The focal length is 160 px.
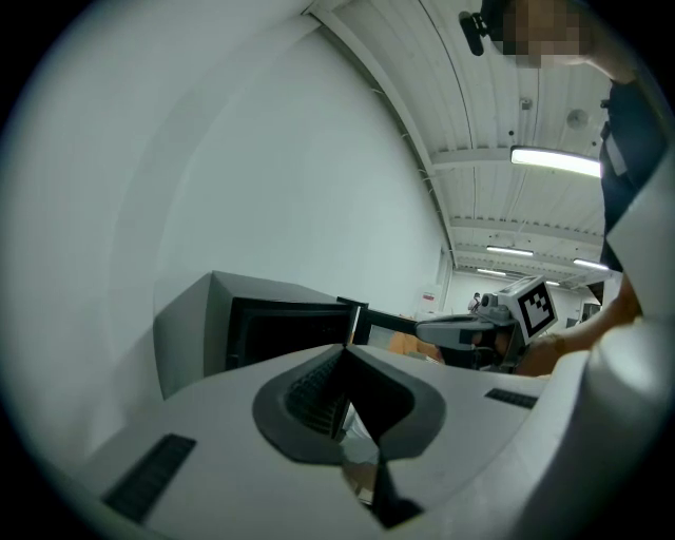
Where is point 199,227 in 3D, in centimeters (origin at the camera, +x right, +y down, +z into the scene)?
(-46.6, -13.3, 41.9)

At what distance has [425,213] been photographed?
212.5 centimetres

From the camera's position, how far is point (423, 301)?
2330 mm

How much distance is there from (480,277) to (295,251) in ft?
20.89

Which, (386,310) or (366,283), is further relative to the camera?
(386,310)

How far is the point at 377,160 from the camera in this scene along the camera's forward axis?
1105 mm

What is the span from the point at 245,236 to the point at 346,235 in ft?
1.91

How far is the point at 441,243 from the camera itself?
10.585 feet

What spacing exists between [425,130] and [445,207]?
149.7 centimetres

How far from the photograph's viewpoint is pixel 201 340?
450mm

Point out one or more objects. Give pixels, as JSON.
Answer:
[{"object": "fridge", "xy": [253, 327]}]

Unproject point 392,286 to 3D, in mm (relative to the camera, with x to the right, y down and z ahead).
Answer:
(531, 194, 1567)

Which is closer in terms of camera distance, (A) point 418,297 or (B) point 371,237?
(B) point 371,237

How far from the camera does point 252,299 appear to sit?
26.5 cm

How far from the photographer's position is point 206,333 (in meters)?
0.42

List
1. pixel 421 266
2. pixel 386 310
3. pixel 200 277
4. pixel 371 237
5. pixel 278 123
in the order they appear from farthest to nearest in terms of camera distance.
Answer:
pixel 421 266, pixel 386 310, pixel 371 237, pixel 278 123, pixel 200 277

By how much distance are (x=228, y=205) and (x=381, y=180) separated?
1.12 meters

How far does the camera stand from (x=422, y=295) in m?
2.36
